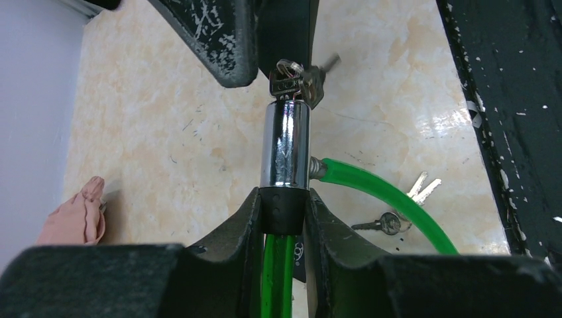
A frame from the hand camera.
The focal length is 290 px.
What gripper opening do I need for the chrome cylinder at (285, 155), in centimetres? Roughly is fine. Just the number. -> 2
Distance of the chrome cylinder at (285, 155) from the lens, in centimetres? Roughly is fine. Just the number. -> 12
